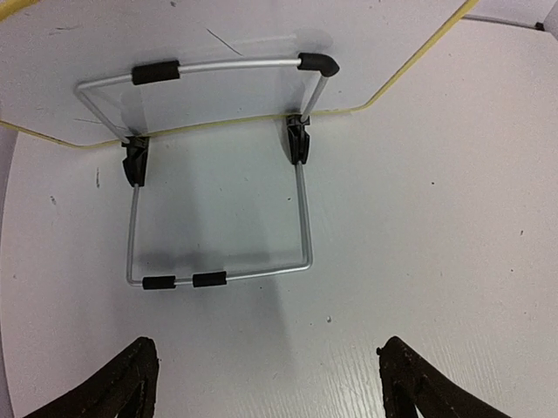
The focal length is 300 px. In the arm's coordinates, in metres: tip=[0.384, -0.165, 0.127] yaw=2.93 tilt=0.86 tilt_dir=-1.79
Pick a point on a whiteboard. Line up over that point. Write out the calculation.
Whiteboard: pixel (57, 43)
Where the gripper would land: (272, 339)
Offset right in the picture: about -0.100 m
Offset up in the picture: about 0.119 m
Picture right, in the arm's axes = (cos(yaw), sin(yaw)) = (cos(2.93), sin(2.93)) = (-0.978, 0.210)
Picture up, in the arm's axes = (-sin(yaw), cos(yaw)) = (-0.210, -0.978)
Move = offset right * picture right + offset up * picture up = -0.100 * (-0.978, 0.210) + 0.119 * (-0.210, -0.978) = (0.073, -0.137) m
Goal = tip + move = (0.384, -0.165) + (0.073, -0.137) = (0.457, -0.302) m
Distance to move = sqrt(0.073^2 + (-0.137)^2) = 0.155 m
Lined up to begin with (within 0.02 m)? 0.155 >= 0.02, so no
